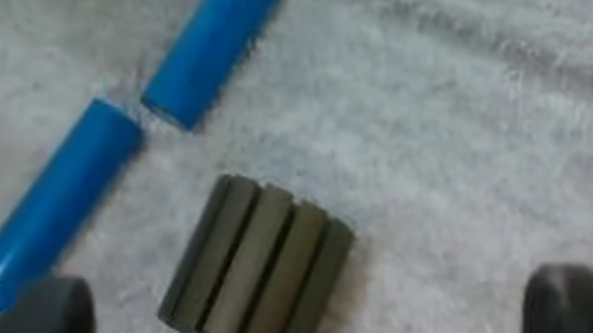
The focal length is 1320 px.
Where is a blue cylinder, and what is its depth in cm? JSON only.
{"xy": [38, 231], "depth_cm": 37.2}
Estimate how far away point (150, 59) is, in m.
0.40
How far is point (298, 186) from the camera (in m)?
0.38
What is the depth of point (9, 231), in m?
0.37
